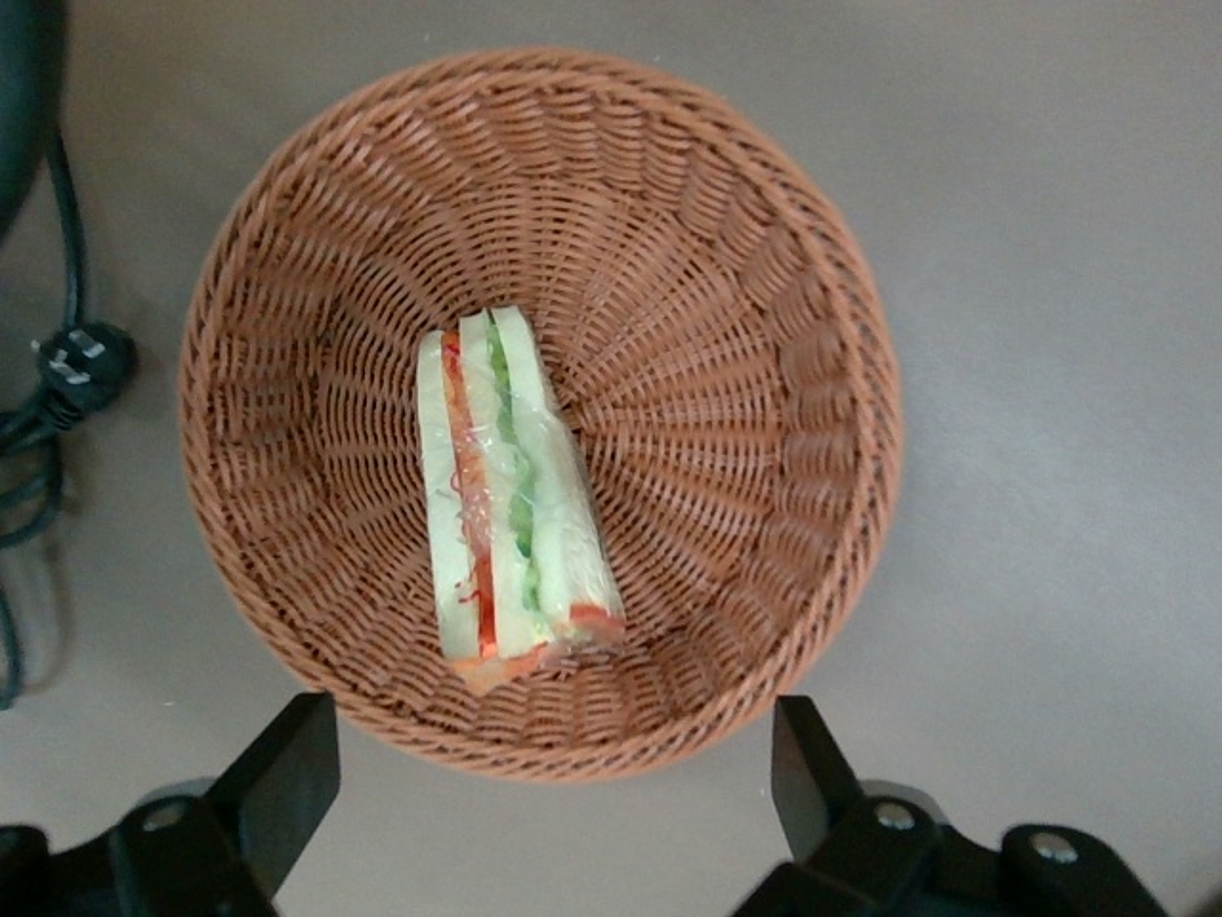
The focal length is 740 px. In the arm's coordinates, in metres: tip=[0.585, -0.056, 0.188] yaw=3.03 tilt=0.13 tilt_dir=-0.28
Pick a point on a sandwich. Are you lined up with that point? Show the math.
Sandwich: pixel (506, 503)
Spot straight below the gripper: (621, 566)
Error right in the picture ≈ -0.037 m
Error up in the picture ≈ 0.027 m
Picture right, in the arm's axes = (cos(yaw), sin(yaw)) = (cos(3.03), sin(3.03)) = (-0.994, 0.111)
Picture up, in the arm's axes = (-sin(yaw), cos(yaw)) = (-0.111, -0.994)
Move = error right × picture right + error up × picture up = -0.037 × (-0.994, 0.111) + 0.027 × (-0.111, -0.994) = (0.034, -0.031) m
New position = tip + move = (0.585, -0.056) + (0.034, -0.031) = (0.619, -0.087) m
Length of the move = √(0.034² + (-0.031)²) = 0.046 m
Lined up (within 0.02 m)? 0.046 ≥ 0.02, so no
